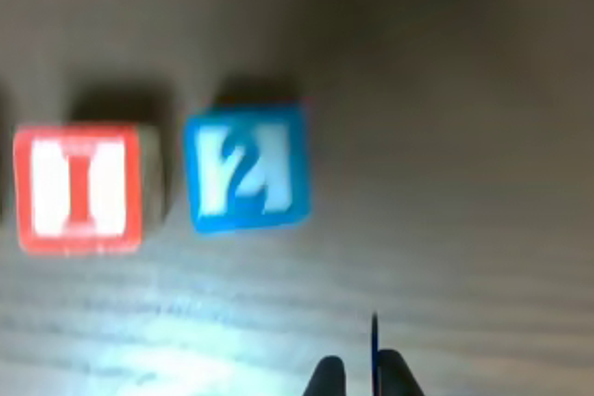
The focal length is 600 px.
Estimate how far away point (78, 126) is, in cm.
17.9
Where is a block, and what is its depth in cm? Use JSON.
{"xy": [245, 143], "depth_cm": 15.3}
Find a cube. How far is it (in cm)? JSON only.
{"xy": [87, 165], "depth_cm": 15.1}
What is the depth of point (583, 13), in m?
0.191
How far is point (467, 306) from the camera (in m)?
0.196
